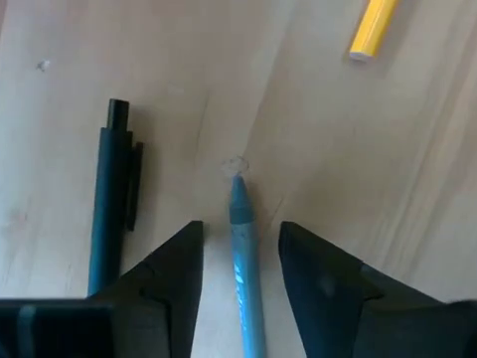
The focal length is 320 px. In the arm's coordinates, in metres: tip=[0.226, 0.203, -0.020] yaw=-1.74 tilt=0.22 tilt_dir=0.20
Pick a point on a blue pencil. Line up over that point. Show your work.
Blue pencil: pixel (244, 261)
Going straight down, the gripper lands at: (247, 238)
Offset right in the picture ≈ -0.001 m
Offset up in the picture ≈ -0.004 m
Picture right, in the arm's axes = (cos(yaw), sin(yaw)) = (cos(-1.74), sin(-1.74)) = (-0.168, -0.986)
Picture up, in the arm's axes = (-sin(yaw), cos(yaw)) = (0.986, -0.168)
Move = offset right × picture right + offset up × picture up = -0.001 × (-0.168, -0.986) + (-0.004) × (0.986, -0.168) = (-0.004, 0.002) m
Goal = tip + move = (0.226, 0.203) + (-0.004, 0.002) = (0.222, 0.205) m
Distance to move = √((-0.004)² + 0.002²) = 0.004 m
Lined up to begin with (within 0.02 m)? 0.004 < 0.02, so yes
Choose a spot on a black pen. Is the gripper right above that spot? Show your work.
Black pen: pixel (109, 203)
Going straight down, the gripper lands at: (247, 238)
Offset right in the picture ≈ -0.042 m
Offset up in the picture ≈ 0.014 m
Picture right, in the arm's axes = (cos(yaw), sin(yaw)) = (cos(-1.74), sin(-1.74)) = (-0.168, -0.986)
Picture up, in the arm's axes = (-sin(yaw), cos(yaw)) = (0.986, -0.168)
Move = offset right × picture right + offset up × picture up = -0.042 × (-0.168, -0.986) + 0.014 × (0.986, -0.168) = (0.021, 0.039) m
Goal = tip + move = (0.226, 0.203) + (0.021, 0.039) = (0.247, 0.242) m
Distance to move = √(0.021² + 0.039²) = 0.044 m
Lined up (within 0.02 m)? 0.044 ≥ 0.02, so no
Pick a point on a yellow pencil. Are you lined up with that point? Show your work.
Yellow pencil: pixel (371, 28)
Going straight down, the gripper lands at: (247, 238)
Offset right in the picture ≈ 0.034 m
Offset up in the picture ≈ 0.064 m
Picture right, in the arm's axes = (cos(yaw), sin(yaw)) = (cos(-1.74), sin(-1.74)) = (-0.168, -0.986)
Picture up, in the arm's axes = (-sin(yaw), cos(yaw)) = (0.986, -0.168)
Move = offset right × picture right + offset up × picture up = 0.034 × (-0.168, -0.986) + 0.064 × (0.986, -0.168) = (0.057, -0.044) m
Goal = tip + move = (0.226, 0.203) + (0.057, -0.044) = (0.283, 0.159) m
Distance to move = √(0.057² + (-0.044)²) = 0.072 m
Lined up (within 0.02 m)? 0.072 ≥ 0.02, so no
